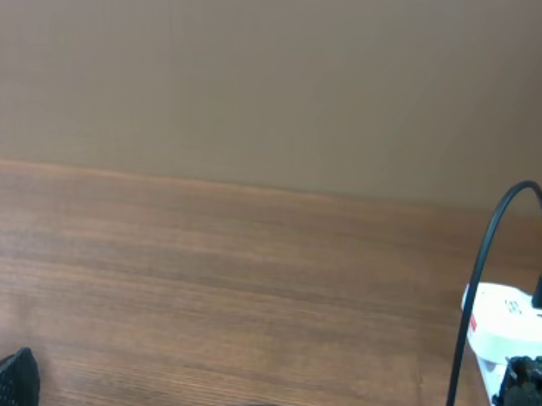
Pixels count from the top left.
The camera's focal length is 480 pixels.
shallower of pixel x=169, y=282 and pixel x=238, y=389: pixel x=238, y=389
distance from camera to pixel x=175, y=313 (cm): 40.1
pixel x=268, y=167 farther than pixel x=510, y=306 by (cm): 30.8
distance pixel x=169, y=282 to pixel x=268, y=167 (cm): 25.3
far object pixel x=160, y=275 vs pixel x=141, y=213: pixel x=141, y=213
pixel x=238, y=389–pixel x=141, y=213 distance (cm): 29.2
